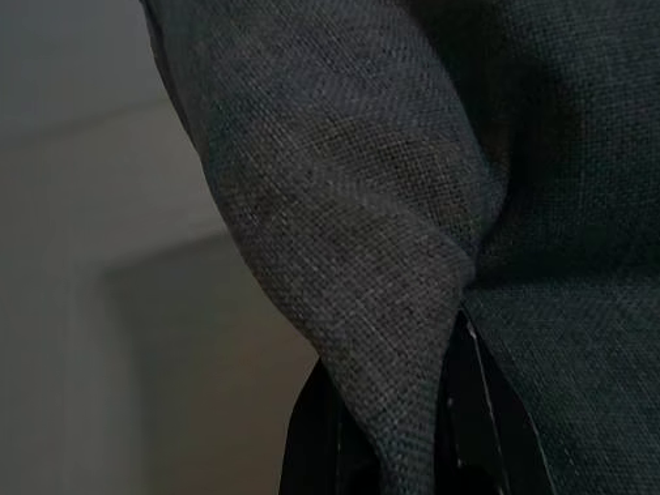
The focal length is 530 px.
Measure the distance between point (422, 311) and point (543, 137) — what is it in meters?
0.036

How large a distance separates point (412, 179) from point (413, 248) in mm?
11

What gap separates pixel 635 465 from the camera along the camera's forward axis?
0.075m

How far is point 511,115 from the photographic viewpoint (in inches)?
3.37

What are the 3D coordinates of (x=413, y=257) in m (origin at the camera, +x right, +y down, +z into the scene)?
(0.011, 0.001, 0.072)

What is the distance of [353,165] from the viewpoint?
0.251 ft

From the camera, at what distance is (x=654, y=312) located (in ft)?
0.286

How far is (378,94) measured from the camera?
8.0 cm

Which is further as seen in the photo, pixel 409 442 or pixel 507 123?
pixel 507 123

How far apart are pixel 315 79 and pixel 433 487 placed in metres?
0.060

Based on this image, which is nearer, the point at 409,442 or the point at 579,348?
the point at 409,442

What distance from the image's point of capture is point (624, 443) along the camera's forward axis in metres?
0.077

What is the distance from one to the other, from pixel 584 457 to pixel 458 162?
4.8 centimetres

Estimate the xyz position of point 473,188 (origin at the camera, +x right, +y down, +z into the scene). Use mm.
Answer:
(22, -9, 81)

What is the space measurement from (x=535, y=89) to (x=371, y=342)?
0.047 metres

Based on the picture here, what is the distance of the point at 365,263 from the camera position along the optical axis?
0.229ft

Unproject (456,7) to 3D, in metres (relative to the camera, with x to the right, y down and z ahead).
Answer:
(0.020, -0.039, 0.084)

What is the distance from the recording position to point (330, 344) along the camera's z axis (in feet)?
0.219

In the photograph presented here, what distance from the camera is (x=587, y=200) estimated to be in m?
0.084
